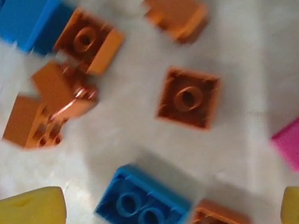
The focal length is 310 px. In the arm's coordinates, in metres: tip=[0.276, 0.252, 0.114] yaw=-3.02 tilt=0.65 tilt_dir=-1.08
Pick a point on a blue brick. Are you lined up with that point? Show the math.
Blue brick: pixel (143, 208)
Where the gripper would land if lowered straight down: (216, 167)
Offset right in the picture ~ -0.041 m
Offset up in the picture ~ -0.023 m
Picture right, in the arm's axes = (cos(yaw), sin(yaw)) = (cos(-3.02), sin(-3.02)) = (-0.993, -0.121)
Picture up, in the arm's axes = (-sin(yaw), cos(yaw)) = (0.121, -0.993)
Move = offset right * picture right + offset up * picture up = -0.041 * (-0.993, -0.121) + (-0.023) * (0.121, -0.993) = (0.038, 0.028) m
New position = tip + move = (0.276, 0.252) + (0.038, 0.028) = (0.314, 0.280) m
Distance to move = sqrt(0.038**2 + 0.028**2) = 0.047 m
Lined up (within 0.02 m)? 0.047 >= 0.02, so no
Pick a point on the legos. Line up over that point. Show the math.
Legos: pixel (188, 98)
Where the gripper would land if lowered straight down: (216, 167)
Offset right in the picture ~ -0.012 m
Offset up in the picture ~ 0.042 m
Picture right, in the arm's axes = (cos(yaw), sin(yaw)) = (cos(-3.02), sin(-3.02)) = (-0.993, -0.121)
Picture up, in the arm's axes = (-sin(yaw), cos(yaw)) = (0.121, -0.993)
Move = offset right * picture right + offset up * picture up = -0.012 * (-0.993, -0.121) + 0.042 * (0.121, -0.993) = (0.017, -0.040) m
New position = tip + move = (0.276, 0.252) + (0.017, -0.040) = (0.293, 0.212) m
Distance to move = sqrt(0.017**2 + (-0.040)**2) = 0.043 m
Already lined up (within 0.02 m)? 0.043 >= 0.02, so no
